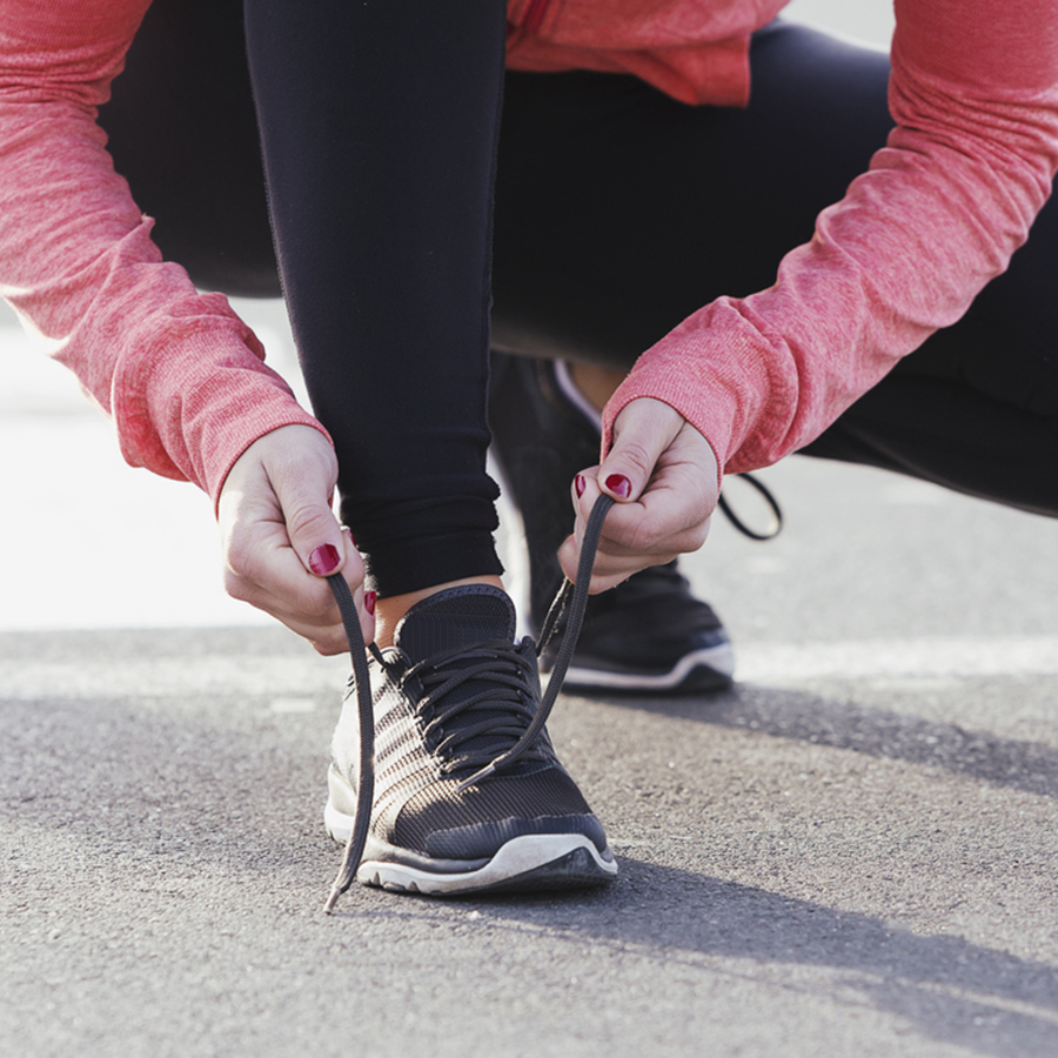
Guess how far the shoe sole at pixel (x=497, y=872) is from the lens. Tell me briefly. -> Looks like 74.6 cm.
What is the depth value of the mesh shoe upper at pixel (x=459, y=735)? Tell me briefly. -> 77.5 cm from the camera.
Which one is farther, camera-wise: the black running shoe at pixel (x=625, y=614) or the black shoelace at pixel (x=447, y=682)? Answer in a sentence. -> I think the black running shoe.
